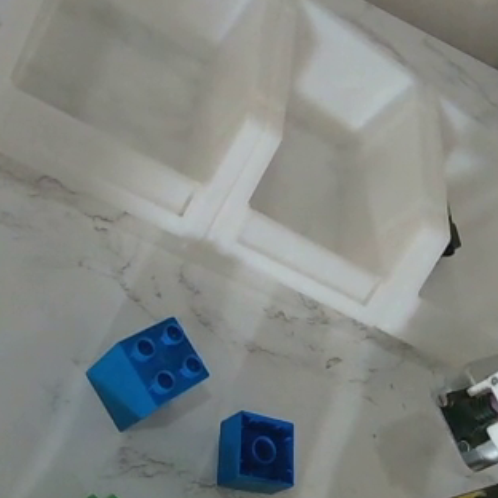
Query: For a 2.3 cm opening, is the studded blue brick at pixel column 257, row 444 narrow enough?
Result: no
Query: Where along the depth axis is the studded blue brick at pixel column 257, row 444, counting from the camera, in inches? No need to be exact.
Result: Its depth is about 12 in.
